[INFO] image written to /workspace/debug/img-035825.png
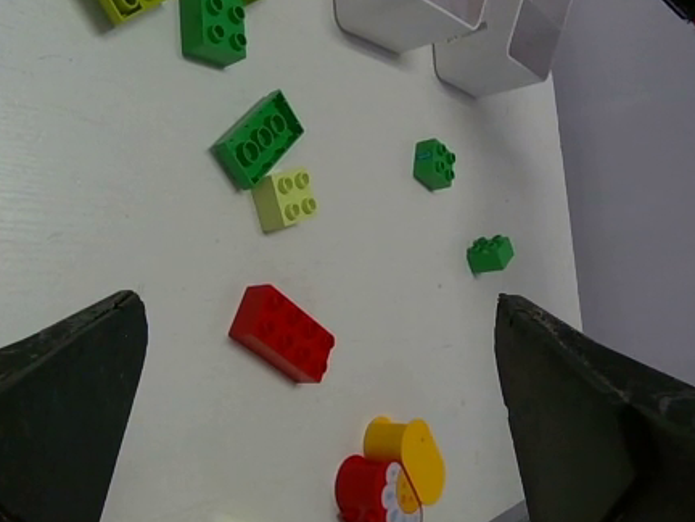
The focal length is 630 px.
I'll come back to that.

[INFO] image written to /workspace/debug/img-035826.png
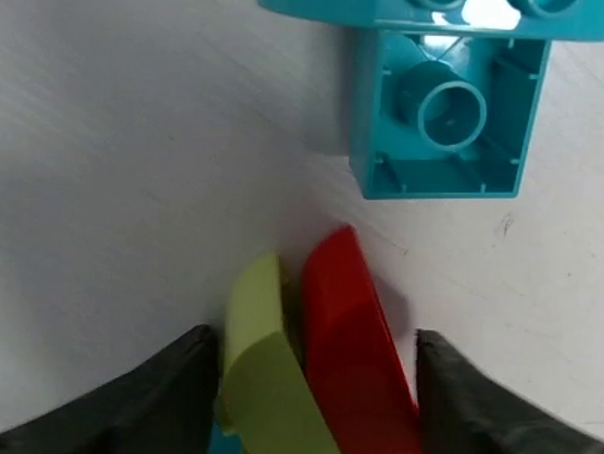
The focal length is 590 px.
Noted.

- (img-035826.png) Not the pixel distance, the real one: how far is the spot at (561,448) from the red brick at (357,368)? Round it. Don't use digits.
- two inches
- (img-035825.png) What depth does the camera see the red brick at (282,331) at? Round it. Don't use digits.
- fourteen inches
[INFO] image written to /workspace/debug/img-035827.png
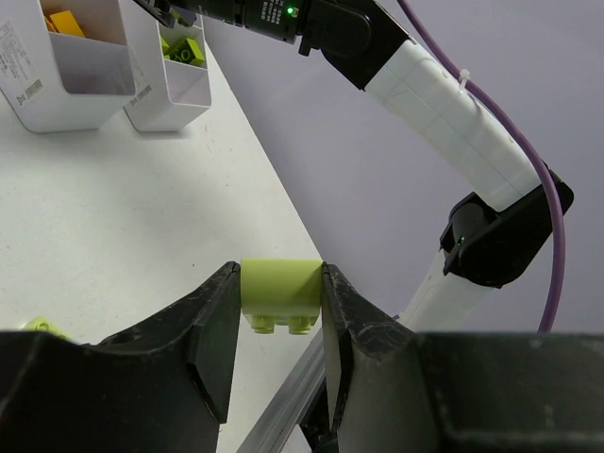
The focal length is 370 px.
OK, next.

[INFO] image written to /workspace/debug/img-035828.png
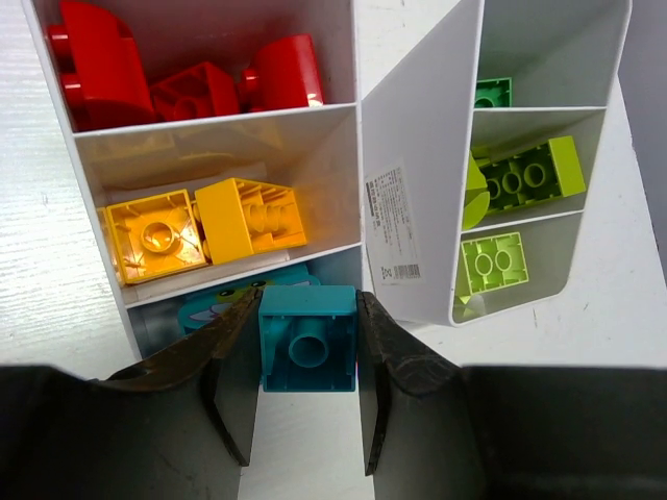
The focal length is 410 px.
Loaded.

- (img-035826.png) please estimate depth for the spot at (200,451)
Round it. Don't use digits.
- five inches
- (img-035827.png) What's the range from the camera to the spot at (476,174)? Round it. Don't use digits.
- fourteen inches
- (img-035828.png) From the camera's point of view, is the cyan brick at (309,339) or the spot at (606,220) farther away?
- the spot at (606,220)
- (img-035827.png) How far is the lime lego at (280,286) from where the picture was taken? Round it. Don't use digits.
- six inches
